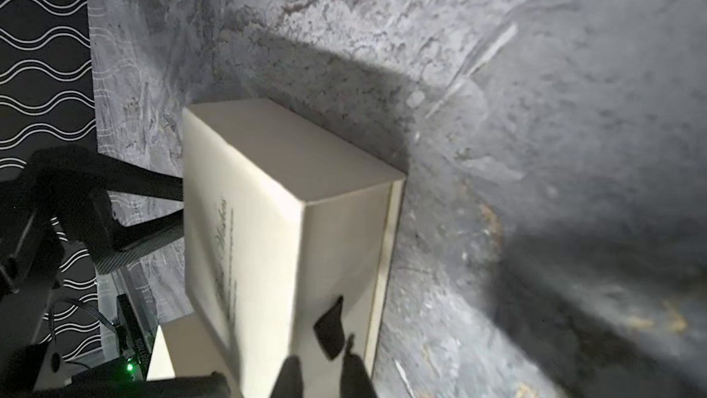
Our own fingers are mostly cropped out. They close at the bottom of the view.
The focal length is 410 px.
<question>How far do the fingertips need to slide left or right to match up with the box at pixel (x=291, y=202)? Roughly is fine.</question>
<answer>9 millimeters left</answer>
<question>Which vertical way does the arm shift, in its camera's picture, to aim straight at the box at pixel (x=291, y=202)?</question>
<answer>up</answer>
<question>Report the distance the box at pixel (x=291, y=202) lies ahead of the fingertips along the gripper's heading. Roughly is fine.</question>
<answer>19 millimeters</answer>
